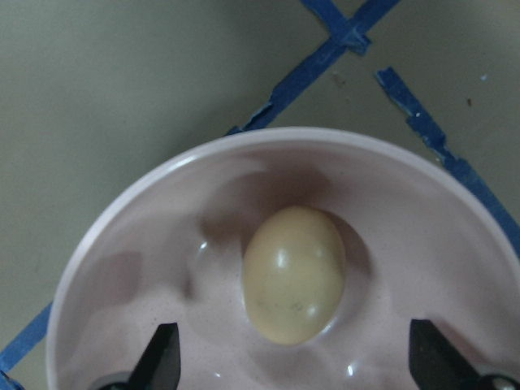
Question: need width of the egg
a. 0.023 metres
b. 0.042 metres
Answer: b. 0.042 metres

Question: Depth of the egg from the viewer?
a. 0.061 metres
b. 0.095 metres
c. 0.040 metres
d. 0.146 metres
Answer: d. 0.146 metres

